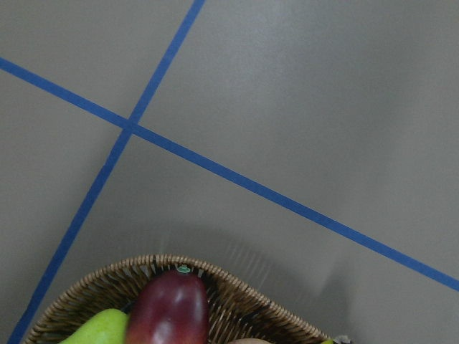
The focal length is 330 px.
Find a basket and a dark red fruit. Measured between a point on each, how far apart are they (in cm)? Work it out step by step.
Basket: pixel (242, 313), depth: about 29.9 cm
Dark red fruit: pixel (169, 314), depth: about 24.8 cm
Difference across the image: about 6.1 cm
Depth difference = 29.9 - 24.8 = 5.1 cm
Distance = sqrt(difference across the image^2 + depth difference^2) = sqrt(6.1^2 + 5.1^2) = 8.0 cm
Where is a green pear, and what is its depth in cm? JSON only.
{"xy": [105, 329], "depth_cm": 26.5}
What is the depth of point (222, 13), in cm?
33.7
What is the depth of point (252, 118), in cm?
33.0
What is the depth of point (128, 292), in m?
0.290
